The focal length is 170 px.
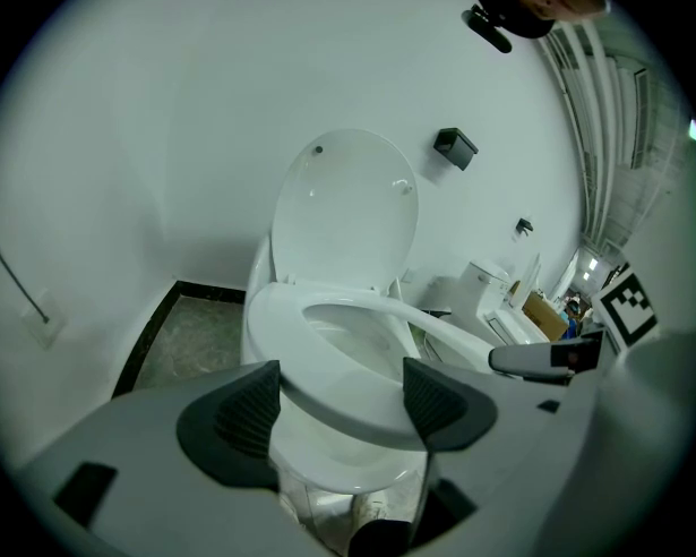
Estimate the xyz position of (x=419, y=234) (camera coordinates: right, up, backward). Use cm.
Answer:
(38.6, 23.5, -86.8)

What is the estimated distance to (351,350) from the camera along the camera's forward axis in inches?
18.30

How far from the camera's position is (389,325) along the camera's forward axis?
415mm

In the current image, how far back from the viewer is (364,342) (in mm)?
471

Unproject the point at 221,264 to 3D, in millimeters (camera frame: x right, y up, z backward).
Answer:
(-585, 66, -671)

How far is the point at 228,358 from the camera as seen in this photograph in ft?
1.787

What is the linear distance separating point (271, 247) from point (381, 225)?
28.3 cm

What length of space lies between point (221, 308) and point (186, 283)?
22.6 centimetres

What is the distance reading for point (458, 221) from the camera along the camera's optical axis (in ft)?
2.905

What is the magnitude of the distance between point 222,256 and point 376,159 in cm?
72.4

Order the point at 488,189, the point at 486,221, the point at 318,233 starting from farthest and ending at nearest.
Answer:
the point at 486,221
the point at 488,189
the point at 318,233

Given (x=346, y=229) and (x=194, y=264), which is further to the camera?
(x=194, y=264)

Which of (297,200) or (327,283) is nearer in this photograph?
(297,200)

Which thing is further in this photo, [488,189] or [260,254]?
[488,189]

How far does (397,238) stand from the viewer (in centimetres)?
45.7

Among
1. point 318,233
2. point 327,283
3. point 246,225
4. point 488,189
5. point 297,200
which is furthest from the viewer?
point 488,189

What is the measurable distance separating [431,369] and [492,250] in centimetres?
156.8

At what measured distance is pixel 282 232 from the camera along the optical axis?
35.3 centimetres

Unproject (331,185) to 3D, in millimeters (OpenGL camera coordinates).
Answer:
(-37, 212, -354)

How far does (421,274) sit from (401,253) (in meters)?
0.656

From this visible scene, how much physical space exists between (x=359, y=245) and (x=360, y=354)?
1.005 ft

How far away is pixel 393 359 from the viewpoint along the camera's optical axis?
0.416m

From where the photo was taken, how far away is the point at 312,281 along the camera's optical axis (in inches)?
16.47
